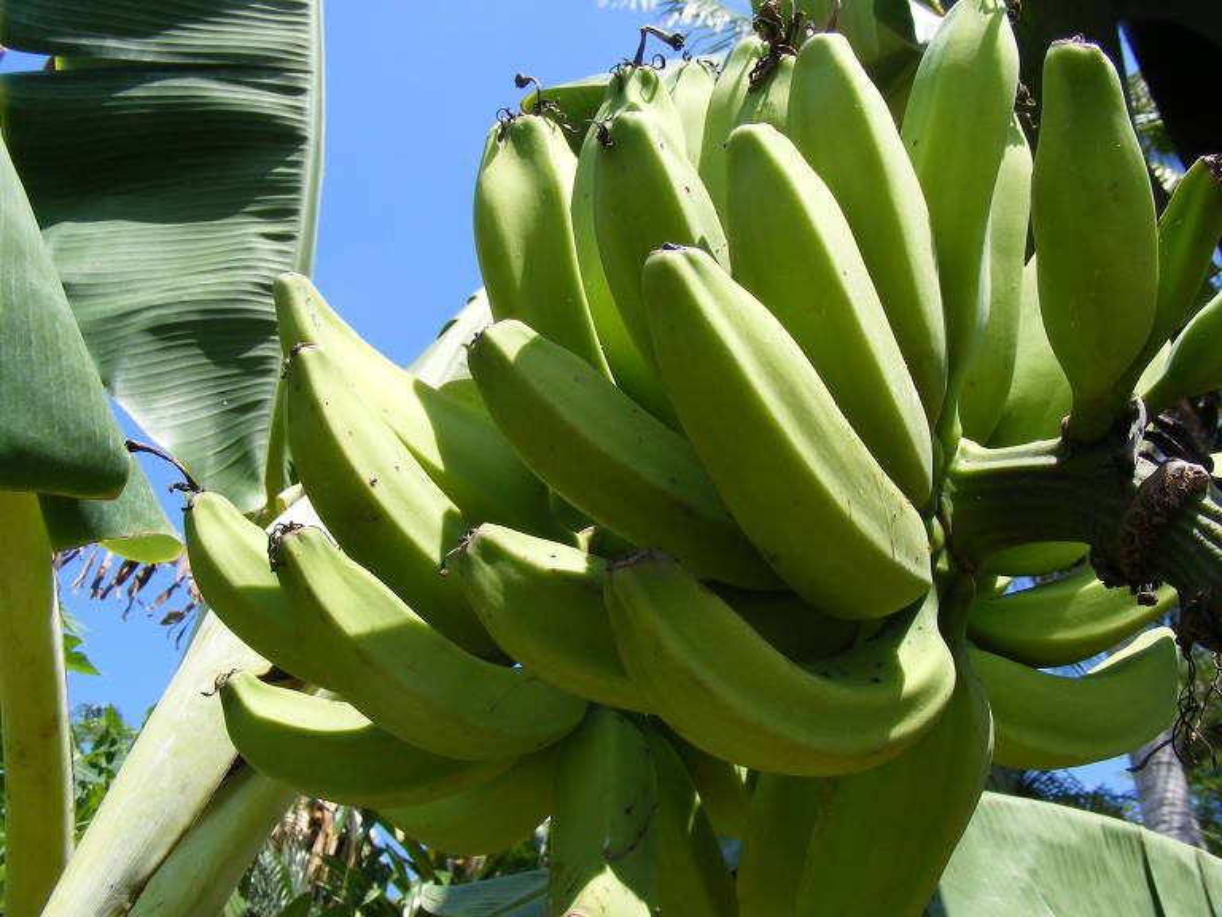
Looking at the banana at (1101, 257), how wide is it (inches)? 1.9 in.
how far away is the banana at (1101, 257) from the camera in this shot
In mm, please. 736 mm.
